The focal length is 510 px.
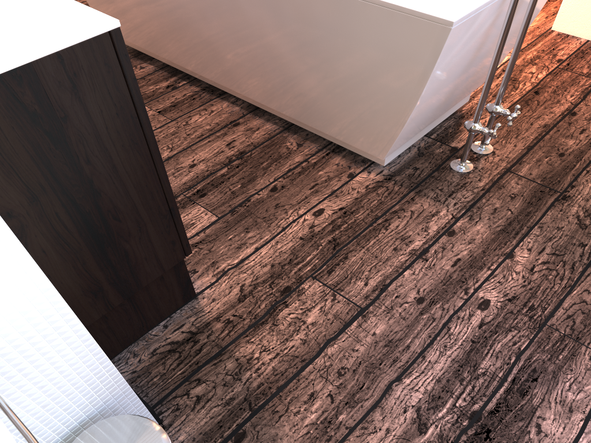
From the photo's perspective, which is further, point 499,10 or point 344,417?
point 499,10

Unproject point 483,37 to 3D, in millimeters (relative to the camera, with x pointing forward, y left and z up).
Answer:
(1597, -587, 638)

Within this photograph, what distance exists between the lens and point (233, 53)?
80.3 inches

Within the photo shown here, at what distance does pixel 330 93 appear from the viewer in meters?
1.81

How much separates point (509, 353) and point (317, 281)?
1.94 ft

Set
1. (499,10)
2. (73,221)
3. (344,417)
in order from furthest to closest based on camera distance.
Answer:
1. (499,10)
2. (344,417)
3. (73,221)

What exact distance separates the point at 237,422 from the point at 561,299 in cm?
102

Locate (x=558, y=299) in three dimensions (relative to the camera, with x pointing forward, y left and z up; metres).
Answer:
(1.55, -0.79, -0.17)

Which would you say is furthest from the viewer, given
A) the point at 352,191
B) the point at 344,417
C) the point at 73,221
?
the point at 352,191

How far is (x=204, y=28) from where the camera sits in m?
2.06

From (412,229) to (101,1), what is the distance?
1901mm

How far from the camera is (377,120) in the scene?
174 cm

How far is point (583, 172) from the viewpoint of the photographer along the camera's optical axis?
6.38ft

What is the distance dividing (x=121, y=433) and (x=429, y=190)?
4.41ft

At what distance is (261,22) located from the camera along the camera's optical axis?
1.81 meters

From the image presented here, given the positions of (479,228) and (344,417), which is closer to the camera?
(344,417)

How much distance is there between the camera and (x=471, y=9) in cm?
137

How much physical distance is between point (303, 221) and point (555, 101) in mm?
1356

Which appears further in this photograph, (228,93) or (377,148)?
(228,93)

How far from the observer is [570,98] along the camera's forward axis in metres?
2.30

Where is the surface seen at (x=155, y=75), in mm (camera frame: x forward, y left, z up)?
(2535, 694, 824)

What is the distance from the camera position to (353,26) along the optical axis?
1547mm

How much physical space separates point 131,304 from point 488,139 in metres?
1.31
